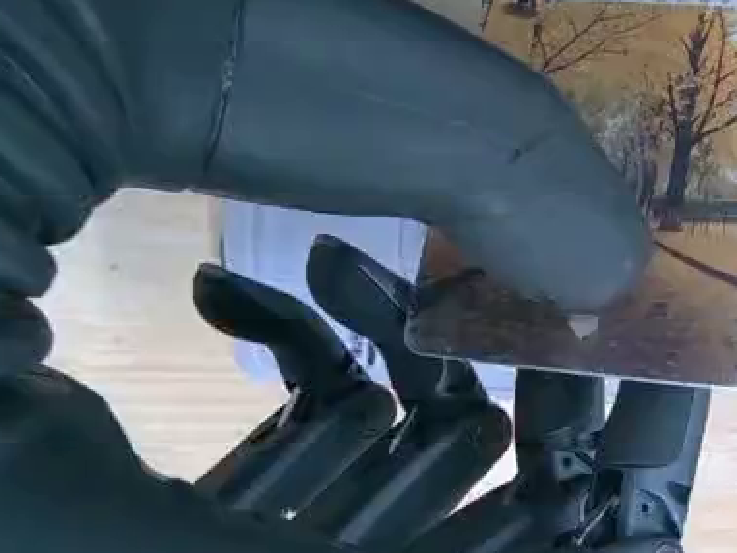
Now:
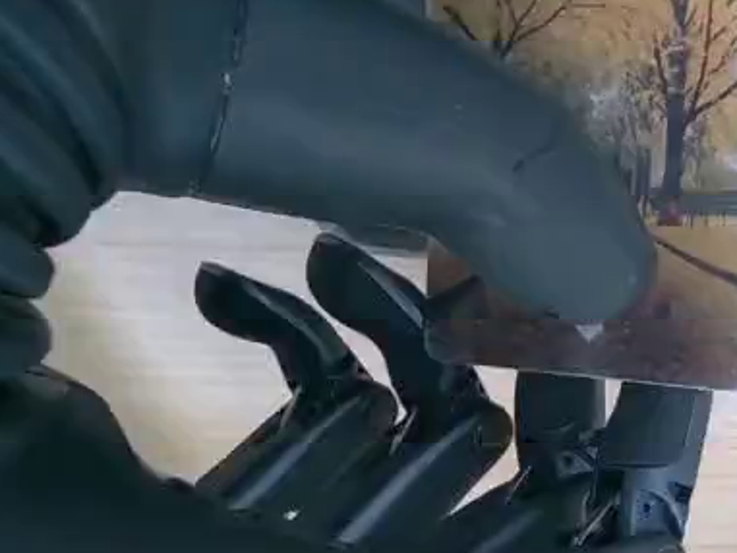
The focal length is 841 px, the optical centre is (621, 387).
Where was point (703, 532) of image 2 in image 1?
out of view
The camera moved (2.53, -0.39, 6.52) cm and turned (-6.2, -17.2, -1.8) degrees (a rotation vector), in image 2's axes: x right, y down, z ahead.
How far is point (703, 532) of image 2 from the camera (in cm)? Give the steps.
In image 1: out of view, so can't triangulate
Depth ≈ 23.0 cm
